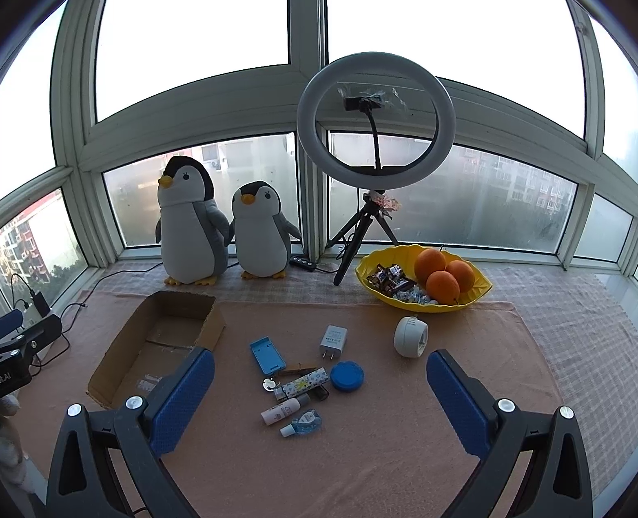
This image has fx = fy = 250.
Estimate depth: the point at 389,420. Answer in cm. 28.5 centimetres.
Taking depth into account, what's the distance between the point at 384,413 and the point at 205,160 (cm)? 64.0 centimetres.
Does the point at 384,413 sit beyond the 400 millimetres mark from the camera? Nope.
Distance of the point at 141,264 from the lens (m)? 0.647 metres.
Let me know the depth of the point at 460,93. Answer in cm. 38.2 centimetres.
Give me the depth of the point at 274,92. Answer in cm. 41.2 centimetres.
